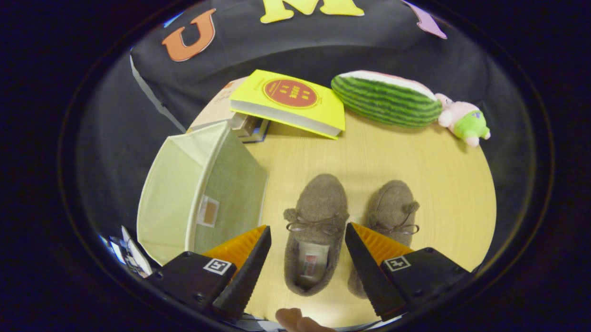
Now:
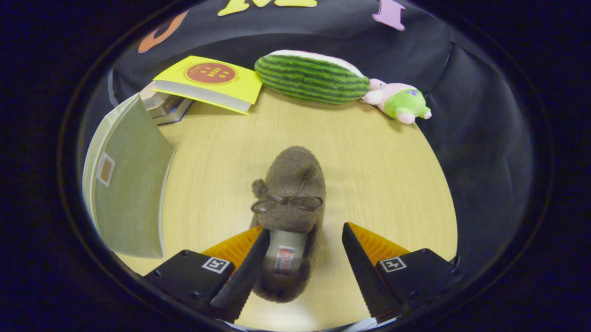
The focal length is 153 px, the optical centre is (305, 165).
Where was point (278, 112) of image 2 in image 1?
[366, 137]
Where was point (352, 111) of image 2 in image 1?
[427, 133]
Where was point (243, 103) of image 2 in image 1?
[333, 129]
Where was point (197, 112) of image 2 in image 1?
[280, 133]
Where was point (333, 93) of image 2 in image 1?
[415, 120]
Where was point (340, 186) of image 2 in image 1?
[422, 209]
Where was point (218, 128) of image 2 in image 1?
[312, 154]
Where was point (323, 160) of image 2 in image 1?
[410, 187]
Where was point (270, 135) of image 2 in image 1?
[366, 162]
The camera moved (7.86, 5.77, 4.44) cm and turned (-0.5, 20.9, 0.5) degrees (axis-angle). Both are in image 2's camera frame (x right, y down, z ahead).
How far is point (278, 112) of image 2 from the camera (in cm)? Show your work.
Match in image 1: (366, 137)
Lens distortion: too large to triangulate
Depth by eye ≈ 33.0 cm
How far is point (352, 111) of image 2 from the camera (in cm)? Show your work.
Match in image 1: (427, 133)
Lens distortion: too large to triangulate
Depth by eye ≈ 38.5 cm
